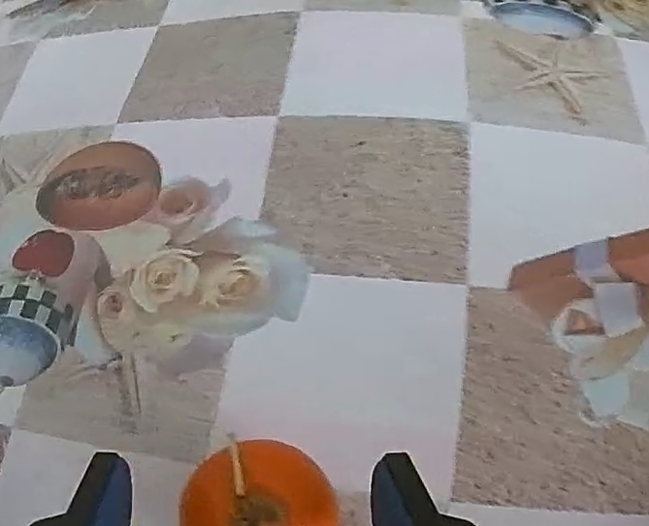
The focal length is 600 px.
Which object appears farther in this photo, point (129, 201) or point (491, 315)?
point (129, 201)

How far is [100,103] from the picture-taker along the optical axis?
0.746ft

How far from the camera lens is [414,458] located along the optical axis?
0.146m

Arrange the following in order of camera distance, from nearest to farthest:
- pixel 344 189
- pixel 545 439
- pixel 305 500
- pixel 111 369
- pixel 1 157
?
1. pixel 305 500
2. pixel 545 439
3. pixel 111 369
4. pixel 344 189
5. pixel 1 157

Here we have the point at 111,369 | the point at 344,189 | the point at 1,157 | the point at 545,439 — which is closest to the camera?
the point at 545,439

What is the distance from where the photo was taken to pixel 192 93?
22.1 cm

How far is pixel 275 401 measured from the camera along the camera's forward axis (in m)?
0.158

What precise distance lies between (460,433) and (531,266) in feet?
0.176

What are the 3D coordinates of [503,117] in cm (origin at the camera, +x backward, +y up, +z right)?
(-19.6, 5.0, 6.3)

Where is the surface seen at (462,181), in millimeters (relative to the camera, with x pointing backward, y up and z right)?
(-184, 26, 44)

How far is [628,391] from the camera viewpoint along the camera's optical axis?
0.146 m

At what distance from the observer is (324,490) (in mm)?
124

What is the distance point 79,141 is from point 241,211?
0.081 m

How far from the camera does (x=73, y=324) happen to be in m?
0.178

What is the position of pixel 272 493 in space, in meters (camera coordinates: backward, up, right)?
(-0.117, -0.048, -0.010)

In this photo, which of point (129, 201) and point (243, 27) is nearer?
point (129, 201)

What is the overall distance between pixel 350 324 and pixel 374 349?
10mm

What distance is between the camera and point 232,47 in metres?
0.231

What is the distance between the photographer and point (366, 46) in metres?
0.220

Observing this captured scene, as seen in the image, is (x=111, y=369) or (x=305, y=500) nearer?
(x=305, y=500)

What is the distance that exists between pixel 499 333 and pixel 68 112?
0.619 ft

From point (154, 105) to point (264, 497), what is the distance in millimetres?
162

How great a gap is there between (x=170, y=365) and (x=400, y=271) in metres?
0.072
